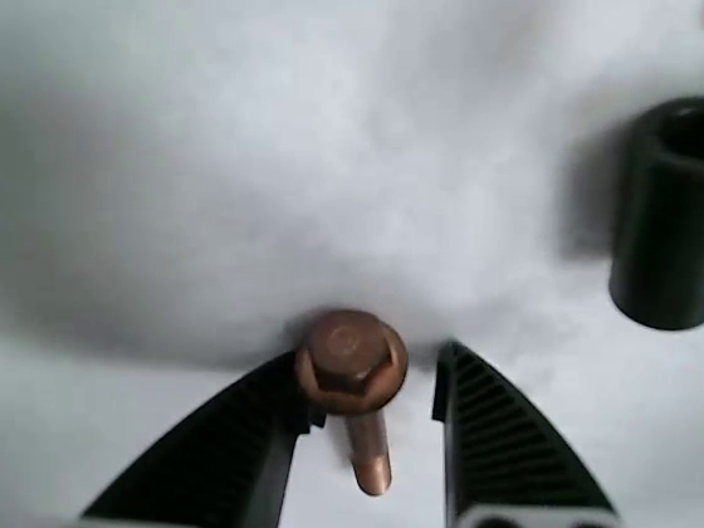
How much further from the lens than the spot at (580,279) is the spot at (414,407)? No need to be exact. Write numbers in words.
One inch

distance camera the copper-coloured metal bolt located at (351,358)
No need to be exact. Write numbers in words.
Four inches

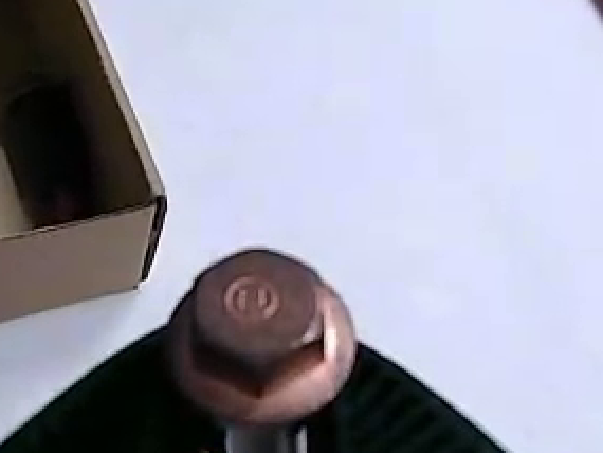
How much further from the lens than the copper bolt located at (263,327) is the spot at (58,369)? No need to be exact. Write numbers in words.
Eight inches

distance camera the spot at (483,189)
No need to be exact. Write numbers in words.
Sixteen inches

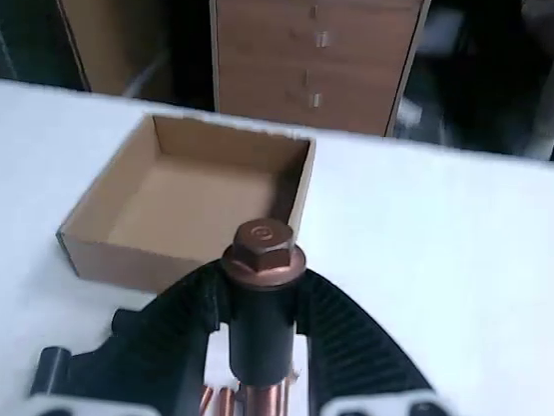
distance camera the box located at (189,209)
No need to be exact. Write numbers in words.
Sixteen inches

